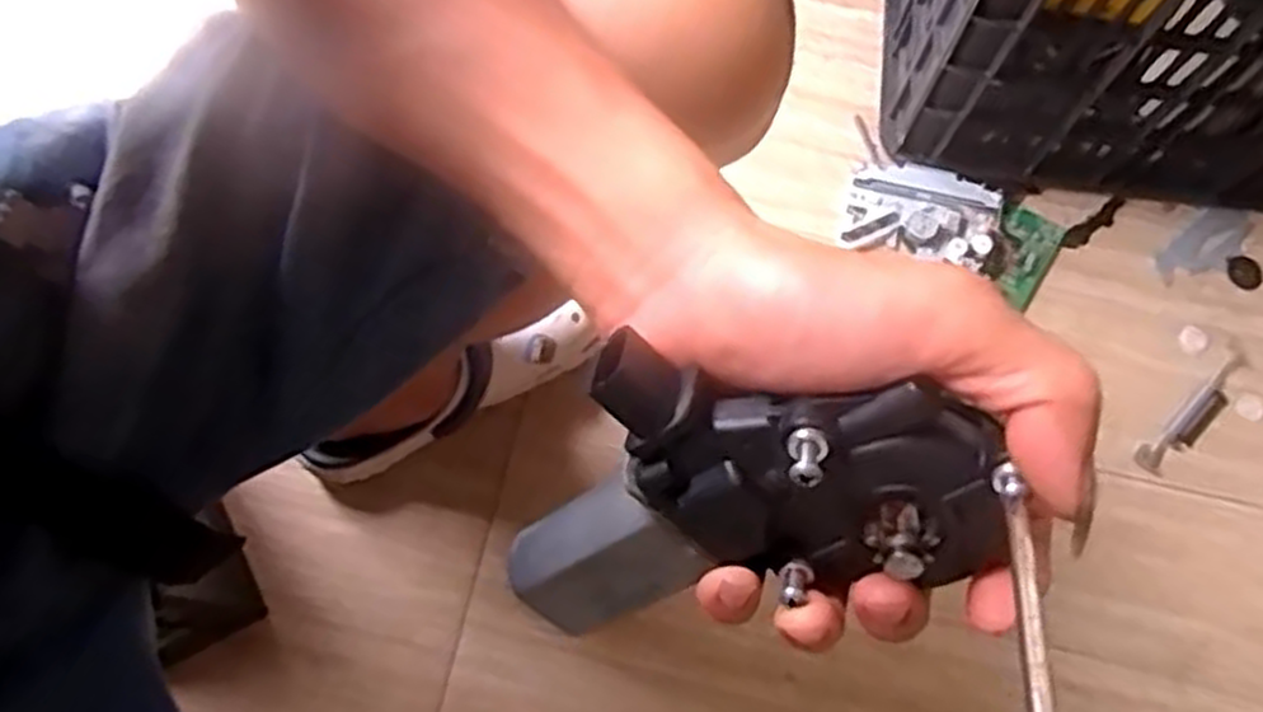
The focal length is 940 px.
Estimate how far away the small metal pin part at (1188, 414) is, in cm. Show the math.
Endpoints: (1245, 354), (1144, 469)
Real size ~ 11.9 cm
Size in the image = sqrt((1245 - 1144)**2 + (469 - 354)**2) = 153 px
Depth = focal length * real size / size in the image = 940 * 11.9 / 153 = 73.1 cm
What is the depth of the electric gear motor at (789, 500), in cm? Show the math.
Endpoints: (507, 566), (1002, 503)
Real size ~ 14.1 cm
Size in the image = sqrt((1002 - 507)**2 + (566 - 503)**2) = 499 px
Depth = focal length * real size / size in the image = 940 * 14.1 / 499 = 26.6 cm
